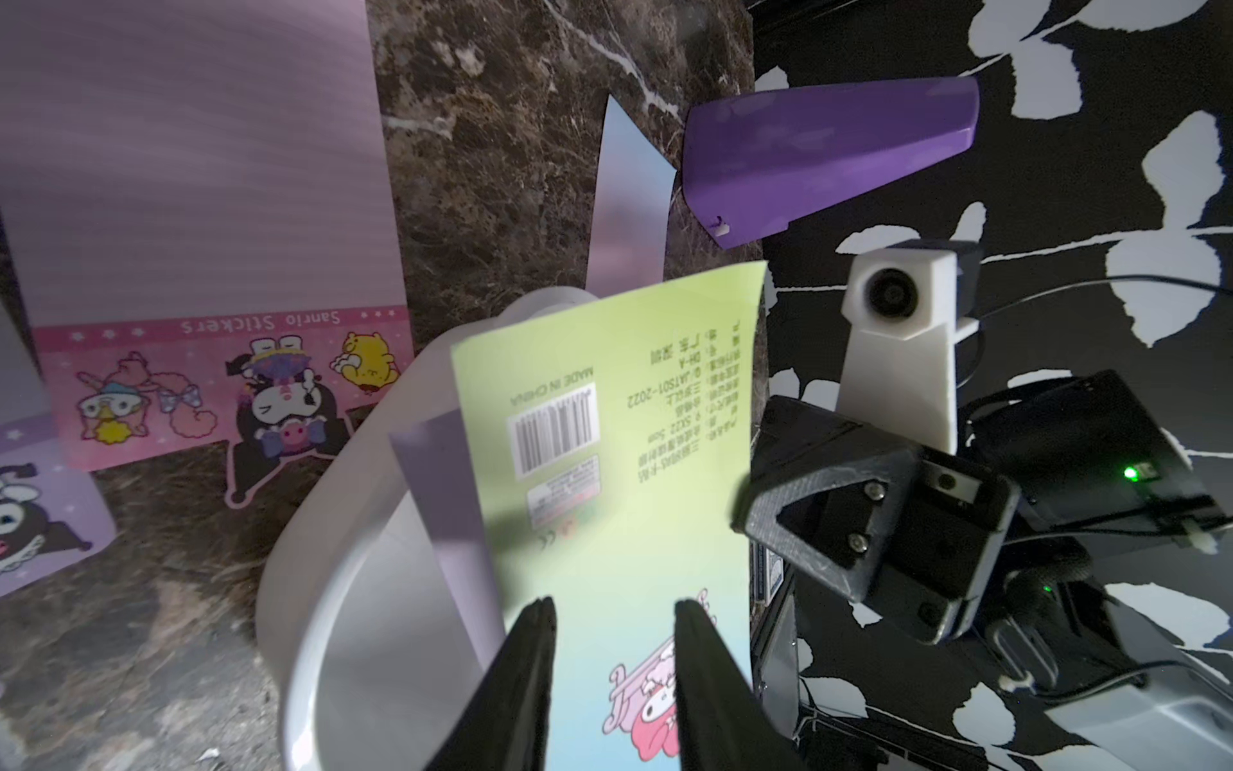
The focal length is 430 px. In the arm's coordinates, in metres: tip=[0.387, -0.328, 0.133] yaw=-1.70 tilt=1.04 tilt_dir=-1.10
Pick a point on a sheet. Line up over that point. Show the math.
Sheet: pixel (605, 392)
Spot straight below the gripper: (547, 596)
Offset right in the image: about 0.007 m
Offset up in the image: about 0.047 m
Image right, in the arm's axes = (cos(yaw), sin(yaw)) = (cos(-1.70), sin(-1.70)) = (-0.129, -0.992)
Image up, in the arm's axes = (-sin(yaw), cos(yaw)) = (0.992, -0.129)
Move = offset right * image right + offset up * image up = 0.007 * (-0.129, -0.992) + 0.047 * (0.992, -0.129) = (0.046, -0.013) m
Goal = tip + move = (0.387, -0.328) + (0.046, -0.013) = (0.433, -0.341) m
Distance to move = sqrt(0.046^2 + (-0.013)^2) = 0.048 m
Lined up to begin with (within 0.02 m)? 0.048 >= 0.02, so no
